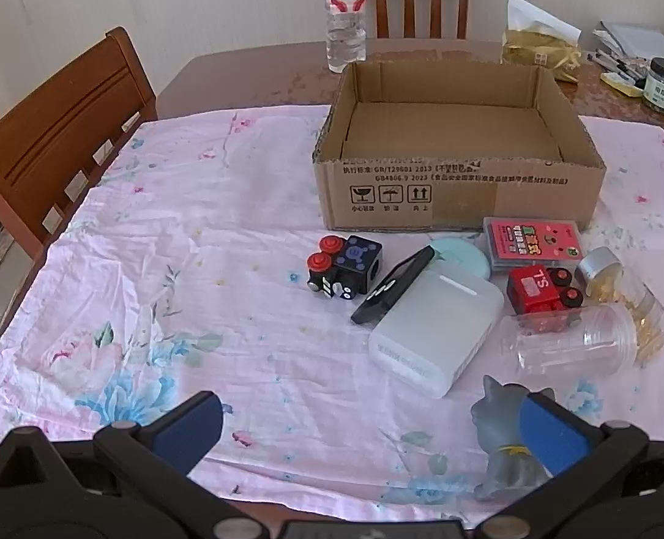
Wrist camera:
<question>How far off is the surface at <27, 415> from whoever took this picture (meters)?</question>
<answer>Somewhere near 0.310 m.</answer>
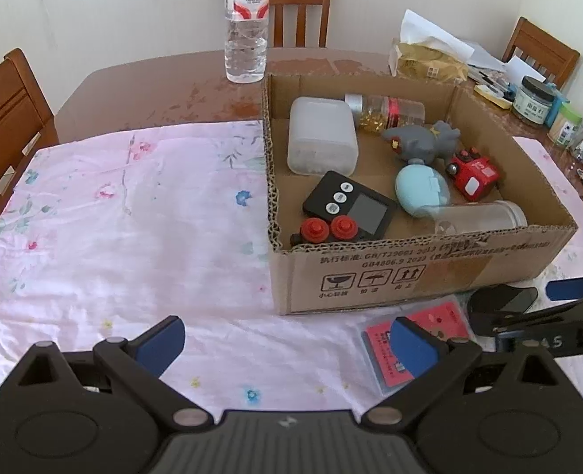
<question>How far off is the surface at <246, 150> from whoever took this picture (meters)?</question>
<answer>Somewhere near 0.344 m.</answer>
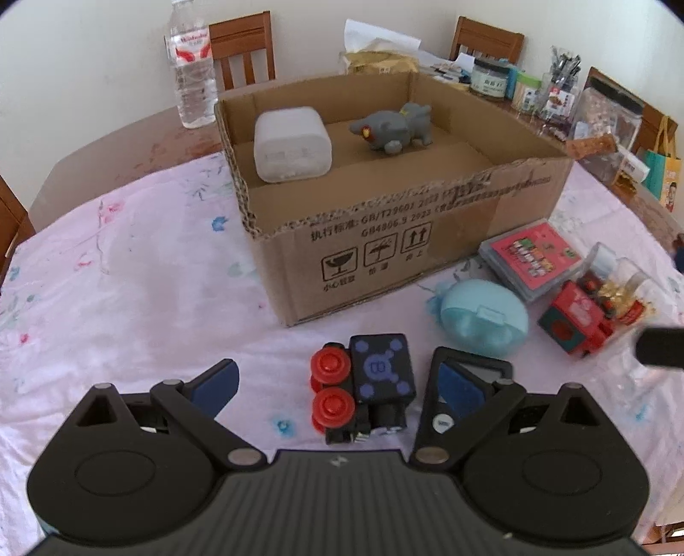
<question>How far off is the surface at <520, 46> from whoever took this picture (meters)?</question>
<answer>Somewhere near 0.847 m.</answer>
